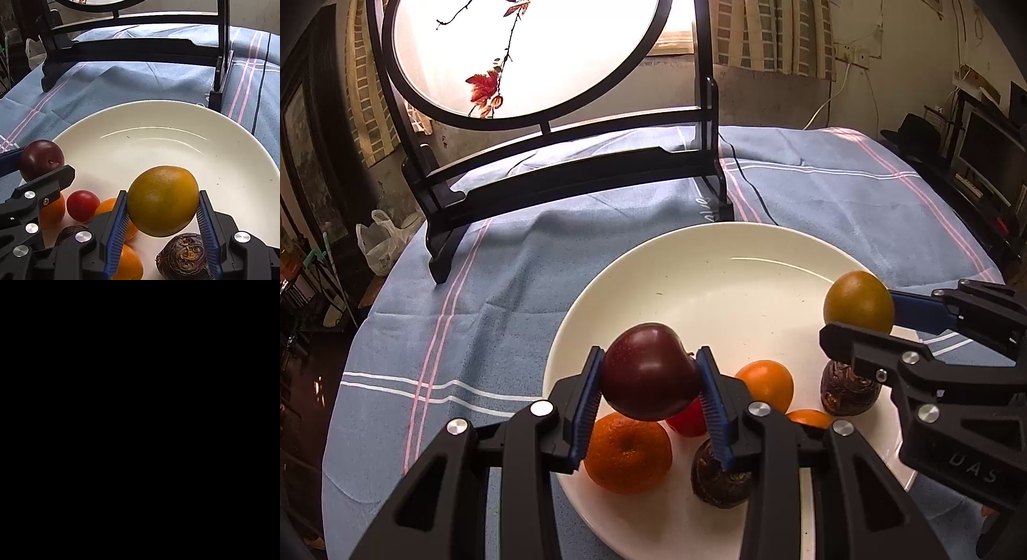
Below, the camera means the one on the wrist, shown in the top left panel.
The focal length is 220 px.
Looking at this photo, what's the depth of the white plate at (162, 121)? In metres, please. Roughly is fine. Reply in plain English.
Along the camera's viewing axis, the white plate at (162, 121) is 0.24 m out.
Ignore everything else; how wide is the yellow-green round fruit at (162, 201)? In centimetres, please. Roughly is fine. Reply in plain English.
A gripper closing on the yellow-green round fruit at (162, 201) needs an opening of about 4 cm.
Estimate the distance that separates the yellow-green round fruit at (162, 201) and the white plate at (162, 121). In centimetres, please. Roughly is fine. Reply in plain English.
Straight-line distance, the yellow-green round fruit at (162, 201) to the white plate at (162, 121): 15 cm.
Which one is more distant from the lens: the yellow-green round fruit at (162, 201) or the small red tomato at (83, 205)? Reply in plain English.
Of the two, the yellow-green round fruit at (162, 201) and the small red tomato at (83, 205), the farther is the small red tomato.
